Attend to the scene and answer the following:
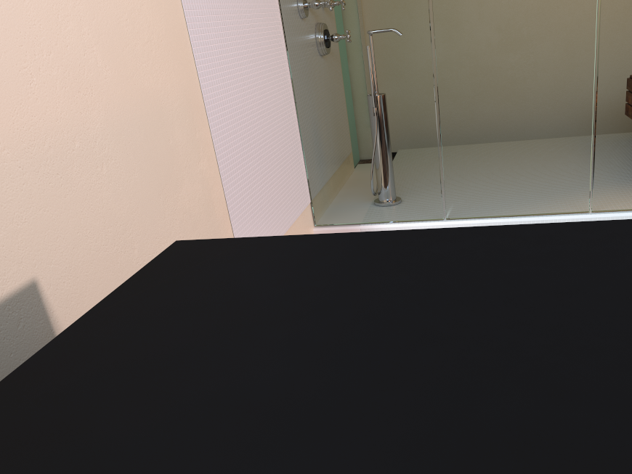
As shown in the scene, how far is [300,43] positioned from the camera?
304cm

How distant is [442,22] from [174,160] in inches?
61.3

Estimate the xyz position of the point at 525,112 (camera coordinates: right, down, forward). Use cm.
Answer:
(95, -56, 292)

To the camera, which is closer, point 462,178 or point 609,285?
point 609,285

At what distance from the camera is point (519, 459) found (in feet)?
1.61

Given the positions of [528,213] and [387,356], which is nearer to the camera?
[387,356]

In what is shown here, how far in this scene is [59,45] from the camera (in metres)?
1.41

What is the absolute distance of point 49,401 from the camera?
0.67 m

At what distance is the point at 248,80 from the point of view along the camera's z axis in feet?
8.29

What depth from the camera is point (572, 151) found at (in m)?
2.93

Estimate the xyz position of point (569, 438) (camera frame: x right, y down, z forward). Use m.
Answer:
(0.21, 0.16, 0.51)

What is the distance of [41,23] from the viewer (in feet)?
4.47

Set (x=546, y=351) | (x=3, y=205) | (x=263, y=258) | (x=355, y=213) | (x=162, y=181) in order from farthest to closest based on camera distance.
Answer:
(x=355, y=213) > (x=162, y=181) > (x=3, y=205) > (x=263, y=258) > (x=546, y=351)

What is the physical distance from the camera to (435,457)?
20.0 inches

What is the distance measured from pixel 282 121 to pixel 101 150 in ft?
4.84

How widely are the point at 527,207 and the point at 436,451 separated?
2.74m

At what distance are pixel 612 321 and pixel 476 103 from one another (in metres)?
2.42

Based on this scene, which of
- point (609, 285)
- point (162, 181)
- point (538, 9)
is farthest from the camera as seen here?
point (538, 9)

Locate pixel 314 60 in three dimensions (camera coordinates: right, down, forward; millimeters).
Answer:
(-4, -818, 3048)

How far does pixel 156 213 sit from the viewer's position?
5.75 ft

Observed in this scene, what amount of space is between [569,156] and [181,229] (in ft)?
6.26

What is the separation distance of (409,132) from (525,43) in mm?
630

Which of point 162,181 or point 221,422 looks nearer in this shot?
point 221,422
